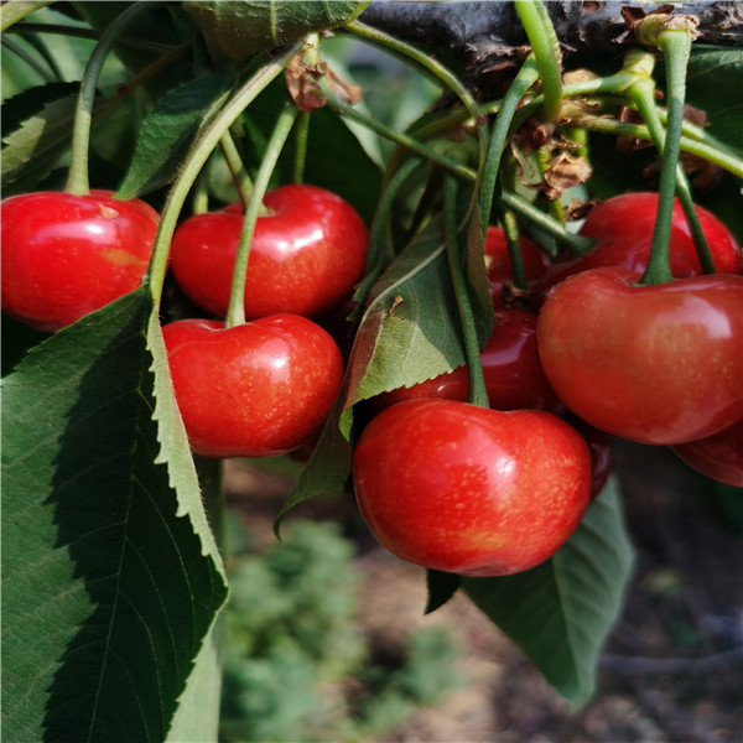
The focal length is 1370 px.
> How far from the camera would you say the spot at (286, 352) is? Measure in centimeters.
Close to 15.4 cm.
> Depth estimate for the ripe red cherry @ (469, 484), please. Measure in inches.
The ripe red cherry @ (469, 484) sits about 5.9 in away.
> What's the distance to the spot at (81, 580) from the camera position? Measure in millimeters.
Somewhere near 153 mm.
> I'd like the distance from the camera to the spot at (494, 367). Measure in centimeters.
16.1 cm or so.
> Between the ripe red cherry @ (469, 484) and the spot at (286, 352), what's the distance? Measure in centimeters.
About 2.5 cm, straight-line.
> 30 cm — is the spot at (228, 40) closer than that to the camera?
yes
